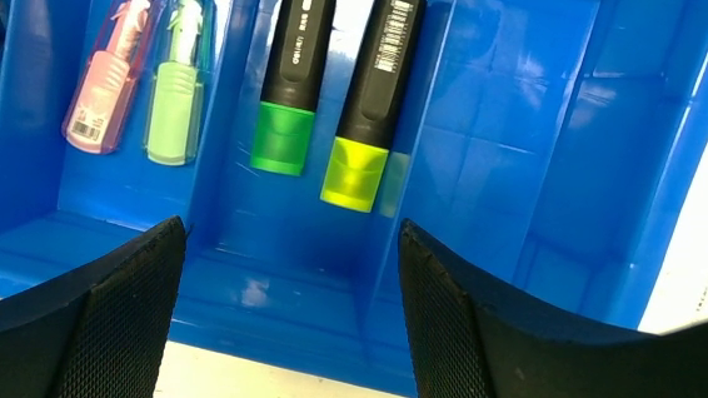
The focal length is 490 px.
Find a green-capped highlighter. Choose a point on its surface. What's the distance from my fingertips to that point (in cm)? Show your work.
Where the fingertips would meet: at (289, 229), depth ≈ 14.9 cm
Green-capped highlighter: at (187, 33), depth ≈ 23.2 cm
Forward = object depth − fingertip depth = 23.2 − 14.9 = 8.3 cm
Right of the fingertips ≈ -5.2 cm
Down from the fingertips ≈ -8.4 cm
Straight-line distance = √(forward² + right² + down²) = √(8.3² + (-5.2)² + (-8.4)²) = 12.9 cm
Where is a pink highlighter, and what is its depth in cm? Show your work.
Location: (103, 99)
Edge pixels: (90, 59), (139, 75)
Size in pixels = √((139 − 90)² + (75 − 59)²) = 52 px
True size ≈ 2.3 cm
Depth = focal length × true size / size in pixels = 490 × 2.3 / 52 = 21.7 cm
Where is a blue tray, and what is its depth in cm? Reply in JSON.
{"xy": [556, 124], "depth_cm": 24.5}
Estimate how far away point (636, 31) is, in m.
0.20
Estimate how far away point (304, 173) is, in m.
0.25
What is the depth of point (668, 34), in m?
0.18
